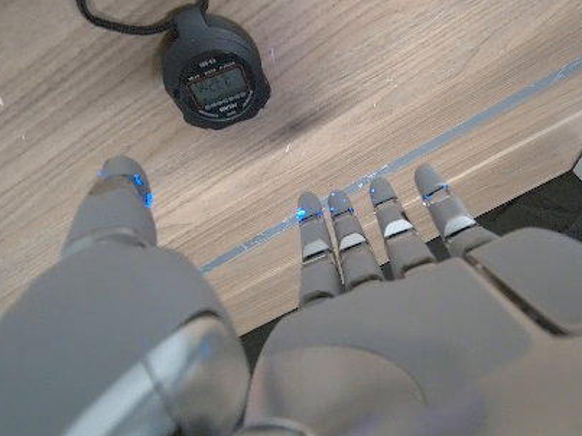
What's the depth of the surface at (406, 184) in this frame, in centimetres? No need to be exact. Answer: 38 centimetres
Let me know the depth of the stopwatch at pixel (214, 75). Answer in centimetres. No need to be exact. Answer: 19 centimetres
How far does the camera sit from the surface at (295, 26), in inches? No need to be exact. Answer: 8 inches
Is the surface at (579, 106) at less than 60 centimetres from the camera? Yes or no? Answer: yes
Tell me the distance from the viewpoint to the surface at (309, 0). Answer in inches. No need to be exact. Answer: 7 inches
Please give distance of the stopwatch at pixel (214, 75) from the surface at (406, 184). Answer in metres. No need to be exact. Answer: 0.27 metres
